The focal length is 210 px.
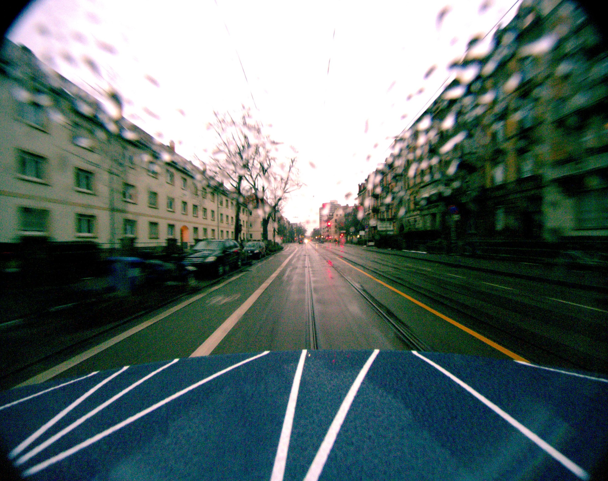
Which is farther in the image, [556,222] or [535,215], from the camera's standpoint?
[535,215]

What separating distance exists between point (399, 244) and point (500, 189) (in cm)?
1014

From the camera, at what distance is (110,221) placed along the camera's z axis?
53.0 feet

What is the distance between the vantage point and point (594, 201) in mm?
12784

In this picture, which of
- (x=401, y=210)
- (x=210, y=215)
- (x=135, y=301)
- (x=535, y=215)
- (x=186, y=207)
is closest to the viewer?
(x=135, y=301)

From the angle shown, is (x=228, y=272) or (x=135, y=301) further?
(x=228, y=272)

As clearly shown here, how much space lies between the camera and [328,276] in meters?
9.34

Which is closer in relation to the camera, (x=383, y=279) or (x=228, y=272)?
(x=383, y=279)

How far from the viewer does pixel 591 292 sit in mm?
6400

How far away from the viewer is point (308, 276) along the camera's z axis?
9586 millimetres

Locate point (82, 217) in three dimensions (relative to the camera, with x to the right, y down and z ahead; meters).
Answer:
(-14.89, -1.69, 14.31)

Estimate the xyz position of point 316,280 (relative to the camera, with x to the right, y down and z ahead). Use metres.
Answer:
(0.46, 1.50, 8.64)

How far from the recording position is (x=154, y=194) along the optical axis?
835 inches

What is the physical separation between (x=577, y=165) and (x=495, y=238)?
5.80 metres

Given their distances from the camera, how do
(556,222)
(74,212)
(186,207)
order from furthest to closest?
(186,207) > (556,222) > (74,212)

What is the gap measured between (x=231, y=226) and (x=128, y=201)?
24296mm

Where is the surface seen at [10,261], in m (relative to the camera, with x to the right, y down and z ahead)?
(-11.46, 0.72, 8.30)

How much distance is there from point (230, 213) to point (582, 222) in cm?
4294

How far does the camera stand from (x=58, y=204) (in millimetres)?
12814

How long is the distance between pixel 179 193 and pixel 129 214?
25.8 feet

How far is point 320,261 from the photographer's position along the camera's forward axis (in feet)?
48.7

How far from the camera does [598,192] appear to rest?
41.1 ft

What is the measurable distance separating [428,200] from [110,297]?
29394 millimetres
